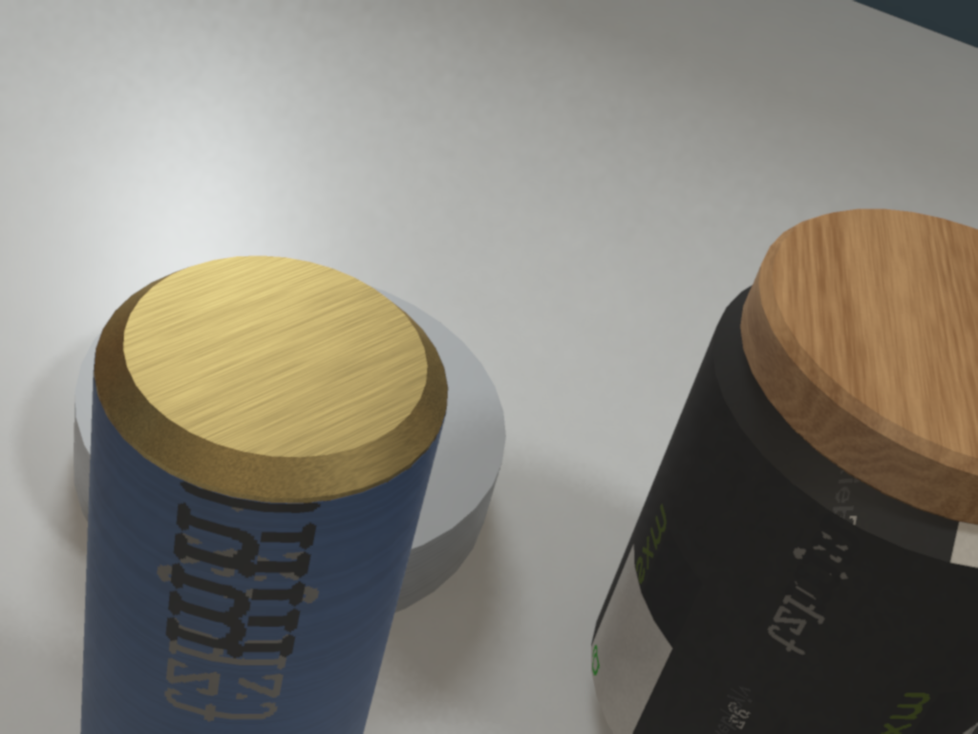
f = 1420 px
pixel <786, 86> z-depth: 0.61 m
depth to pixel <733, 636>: 0.29 m
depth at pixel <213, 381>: 0.20 m
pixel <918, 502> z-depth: 0.25 m
